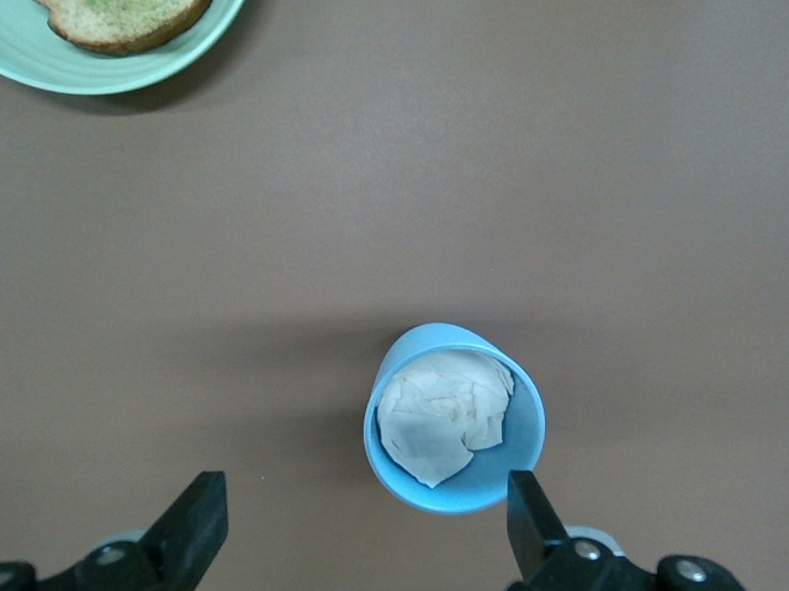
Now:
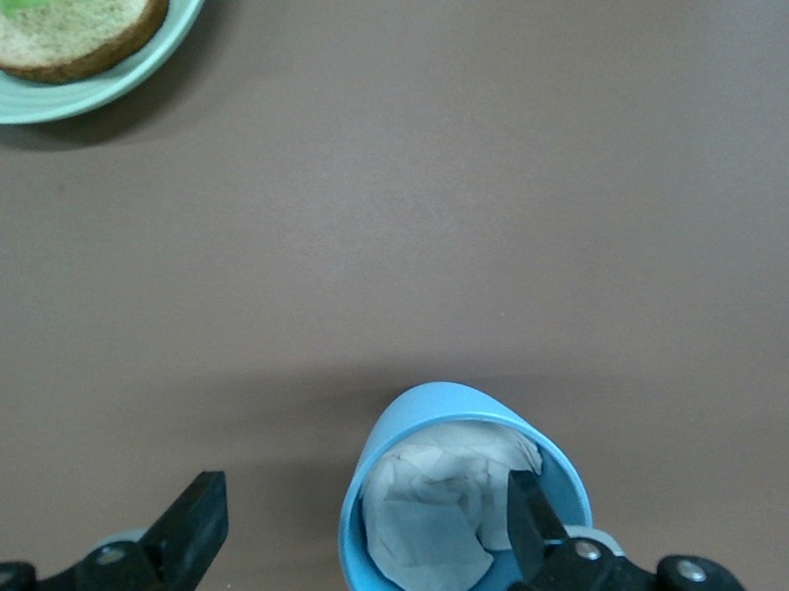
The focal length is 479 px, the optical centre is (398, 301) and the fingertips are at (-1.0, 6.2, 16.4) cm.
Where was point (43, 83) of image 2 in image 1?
[107, 55]
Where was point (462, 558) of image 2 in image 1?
[450, 454]
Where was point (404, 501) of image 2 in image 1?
[408, 412]
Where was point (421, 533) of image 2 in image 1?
[419, 435]
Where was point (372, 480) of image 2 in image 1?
[385, 394]
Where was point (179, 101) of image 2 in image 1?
[224, 75]
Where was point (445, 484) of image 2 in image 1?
[440, 401]
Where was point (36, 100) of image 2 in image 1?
[102, 71]
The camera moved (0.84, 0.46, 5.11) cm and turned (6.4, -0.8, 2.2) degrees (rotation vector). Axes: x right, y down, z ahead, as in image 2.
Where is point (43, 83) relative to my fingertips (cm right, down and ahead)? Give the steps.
Match in image 1: (107, 55)
Lens distortion: small
Without the rotation = (107, 55) rotated by (-6.4, 0.8, -2.2) degrees = (122, 131)
Parallax in x = 122 - 43 = 79 px
Pixels from centre = 122 - 398 = -276 px
Depth = (focal length · move right - pixels from centre · move ahead) / parallax = (479 · 0.84 - (-276) · 5.11) / 79 = (402.36 - (-1410.36)) / 79 = 1812.72 / 79 = 22.9 cm
Right of the camera ≈ -17.1 cm
Down from the camera ≈ -10.6 cm
From the fingertips = (right, down, depth) - fingertips = (-17.1, -10.6, 22.9) - (-1.0, 6.2, 16.4) = (-16.1, -16.8, 6.5) cm
Between the fingers? no
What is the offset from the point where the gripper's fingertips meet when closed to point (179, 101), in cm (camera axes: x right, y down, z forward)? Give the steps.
Match in image 1: (224, 75)
Lens distortion: small
Without the rotation = (224, 75) rotated by (-6.4, 0.8, -2.2) degrees = (232, 145)
Parallax in x = 232 - 179 = 53 px
Pixels from centre = 232 - 398 = -166 px
Depth = (focal length · move right - pixels from centre · move ahead) / parallax = (479 · 0.84 - (-166) · 5.11) / 53 = (402.36 - (-848.26)) / 53 = 1250.62 / 53 = 23.6 cm
Right of the camera ≈ -10.9 cm
Down from the camera ≈ -10.0 cm
From the fingertips = (right, down, depth) - fingertips = (-10.9, -10.0, 23.6) - (-1.0, 6.2, 16.4) = (-9.9, -16.2, 7.2) cm
Between the fingers? no
